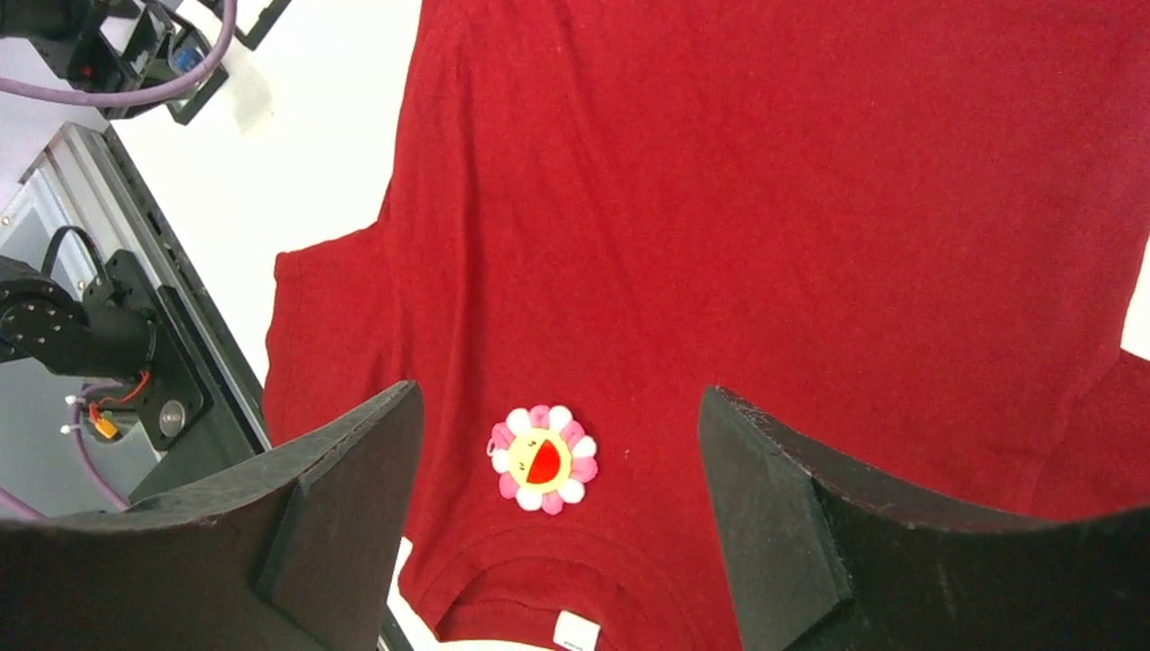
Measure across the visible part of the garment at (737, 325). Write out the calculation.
Physical span ≈ 55.2 cm
Edge pixels: (270, 325), (1123, 325)
Span in pixels = 1123 - 270 = 853 px
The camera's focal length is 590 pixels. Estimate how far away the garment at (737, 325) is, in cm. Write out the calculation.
Distance = focal length · physical span / span in pixels = 590 · 55.2 / 853 = 38.2 cm
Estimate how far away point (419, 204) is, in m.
0.441
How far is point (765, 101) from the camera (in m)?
0.369
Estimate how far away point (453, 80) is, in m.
0.439
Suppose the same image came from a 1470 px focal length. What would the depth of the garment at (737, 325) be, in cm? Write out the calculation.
Distance = focal length · physical span / span in pixels = 1470 · 55.2 / 853 = 95.1 cm
